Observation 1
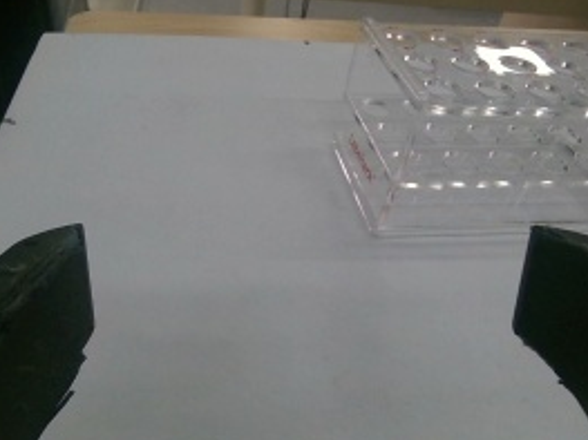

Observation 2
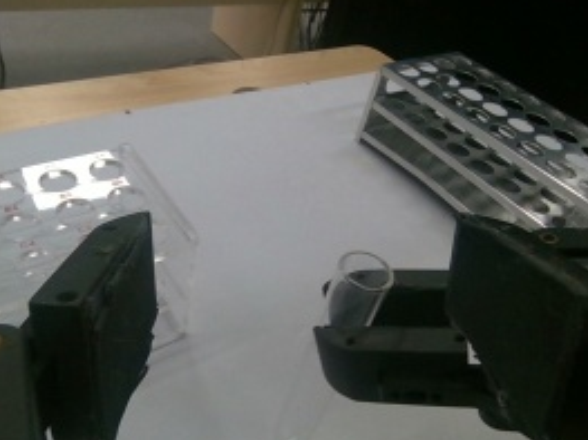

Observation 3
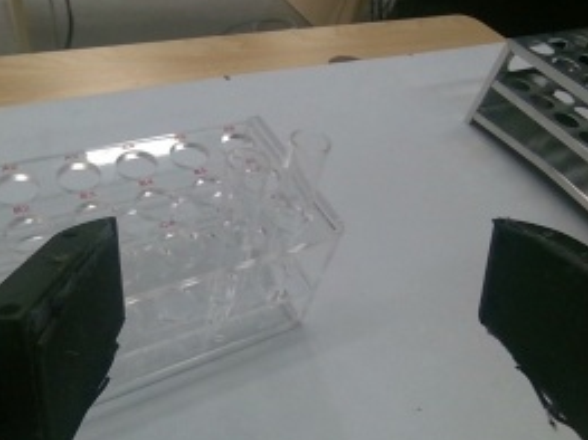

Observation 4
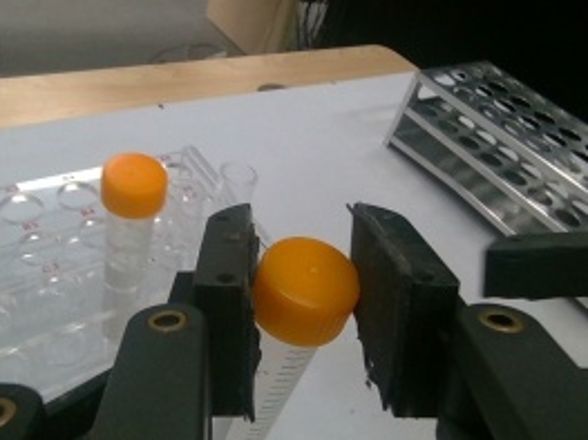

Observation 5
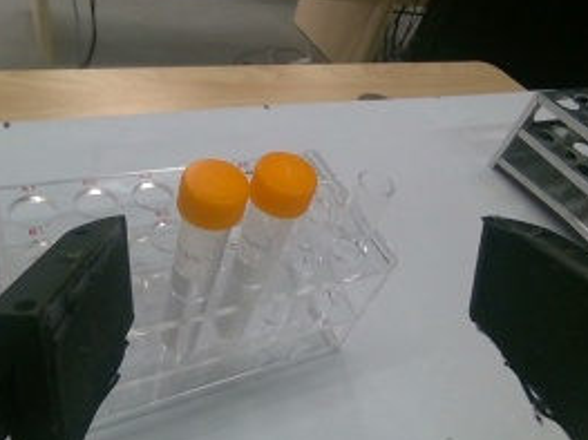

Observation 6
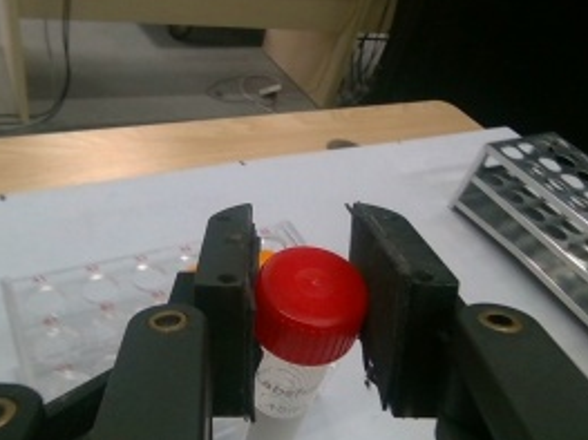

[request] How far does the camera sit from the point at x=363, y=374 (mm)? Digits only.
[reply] 308
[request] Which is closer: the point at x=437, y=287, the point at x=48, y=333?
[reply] point at x=437, y=287
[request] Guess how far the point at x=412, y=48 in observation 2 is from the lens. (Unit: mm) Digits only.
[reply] 1319
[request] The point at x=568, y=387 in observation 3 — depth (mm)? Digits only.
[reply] 81
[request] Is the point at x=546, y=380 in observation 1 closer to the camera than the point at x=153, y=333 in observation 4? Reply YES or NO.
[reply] NO.
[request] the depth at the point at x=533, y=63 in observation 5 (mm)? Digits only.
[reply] 1228
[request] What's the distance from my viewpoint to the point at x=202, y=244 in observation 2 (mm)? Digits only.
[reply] 310
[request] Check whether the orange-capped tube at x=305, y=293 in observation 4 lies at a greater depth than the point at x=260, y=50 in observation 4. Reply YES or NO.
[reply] NO.
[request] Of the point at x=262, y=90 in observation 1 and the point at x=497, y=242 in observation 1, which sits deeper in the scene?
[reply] point at x=262, y=90 in observation 1
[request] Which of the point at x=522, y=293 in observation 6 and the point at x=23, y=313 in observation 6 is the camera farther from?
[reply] point at x=522, y=293 in observation 6
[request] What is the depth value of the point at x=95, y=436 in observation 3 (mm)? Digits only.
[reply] 188
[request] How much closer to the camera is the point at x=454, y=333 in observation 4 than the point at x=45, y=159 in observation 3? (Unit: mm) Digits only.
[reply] 114
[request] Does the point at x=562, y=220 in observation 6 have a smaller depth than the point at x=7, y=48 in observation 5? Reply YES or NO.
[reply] YES.
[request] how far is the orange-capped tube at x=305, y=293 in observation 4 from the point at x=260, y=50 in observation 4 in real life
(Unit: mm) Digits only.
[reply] 2060
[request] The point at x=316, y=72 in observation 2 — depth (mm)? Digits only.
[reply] 591
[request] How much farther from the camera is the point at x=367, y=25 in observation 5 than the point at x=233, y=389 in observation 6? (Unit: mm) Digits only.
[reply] 1784
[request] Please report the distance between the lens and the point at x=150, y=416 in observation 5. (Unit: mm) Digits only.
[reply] 206
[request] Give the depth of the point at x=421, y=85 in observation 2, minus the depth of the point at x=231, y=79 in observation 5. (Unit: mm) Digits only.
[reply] -84
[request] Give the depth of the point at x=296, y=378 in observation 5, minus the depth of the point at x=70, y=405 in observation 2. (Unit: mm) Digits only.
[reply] 172
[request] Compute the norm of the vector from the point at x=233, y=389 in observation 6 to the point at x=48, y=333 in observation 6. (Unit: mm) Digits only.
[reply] 145
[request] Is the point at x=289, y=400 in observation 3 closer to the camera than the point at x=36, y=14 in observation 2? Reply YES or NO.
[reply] YES.
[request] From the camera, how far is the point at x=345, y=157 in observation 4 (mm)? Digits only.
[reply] 423
